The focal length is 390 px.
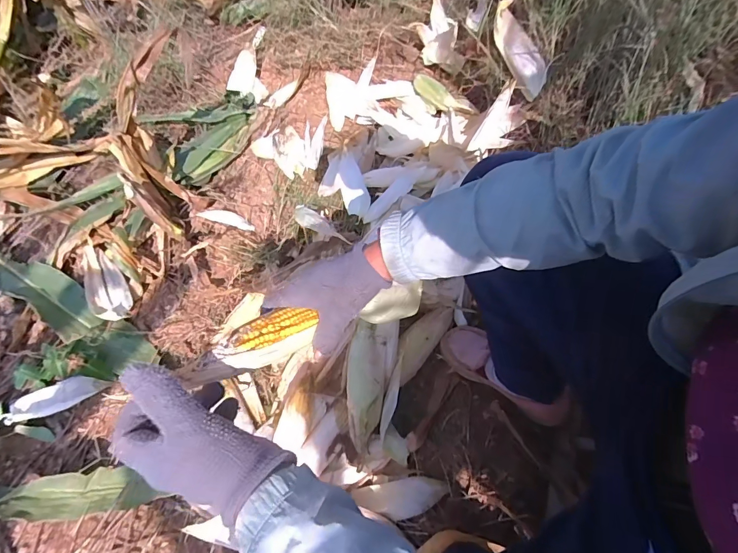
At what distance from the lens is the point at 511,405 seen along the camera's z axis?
658mm

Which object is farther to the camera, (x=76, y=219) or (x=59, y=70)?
(x=59, y=70)

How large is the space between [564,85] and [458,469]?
79.1 cm

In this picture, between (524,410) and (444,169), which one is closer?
(524,410)

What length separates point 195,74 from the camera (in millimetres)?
1176

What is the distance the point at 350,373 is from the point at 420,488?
0.221 meters

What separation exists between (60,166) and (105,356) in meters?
0.558

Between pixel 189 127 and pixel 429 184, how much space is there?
0.704 meters

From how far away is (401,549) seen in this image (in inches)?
9.31

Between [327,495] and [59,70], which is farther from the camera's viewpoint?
[59,70]

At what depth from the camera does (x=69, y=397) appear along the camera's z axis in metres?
0.749

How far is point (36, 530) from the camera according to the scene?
675 mm

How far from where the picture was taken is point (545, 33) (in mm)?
820

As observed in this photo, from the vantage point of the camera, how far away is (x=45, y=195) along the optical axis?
949 mm

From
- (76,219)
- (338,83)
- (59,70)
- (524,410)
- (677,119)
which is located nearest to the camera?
(677,119)

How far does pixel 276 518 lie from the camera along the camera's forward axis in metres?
0.230

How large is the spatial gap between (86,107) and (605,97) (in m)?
1.294

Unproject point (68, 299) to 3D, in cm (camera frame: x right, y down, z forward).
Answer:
(-65.4, 5.0, 86.2)

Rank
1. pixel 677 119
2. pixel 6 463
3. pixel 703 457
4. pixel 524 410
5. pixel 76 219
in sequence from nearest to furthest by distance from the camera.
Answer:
pixel 703 457
pixel 677 119
pixel 524 410
pixel 6 463
pixel 76 219

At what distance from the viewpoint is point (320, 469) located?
0.648 metres

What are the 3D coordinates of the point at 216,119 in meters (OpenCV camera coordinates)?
(-0.433, -0.445, 1.123)

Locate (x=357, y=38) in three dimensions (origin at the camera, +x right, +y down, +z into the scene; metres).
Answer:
(-0.031, -0.685, 1.133)

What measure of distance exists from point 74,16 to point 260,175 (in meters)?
0.979
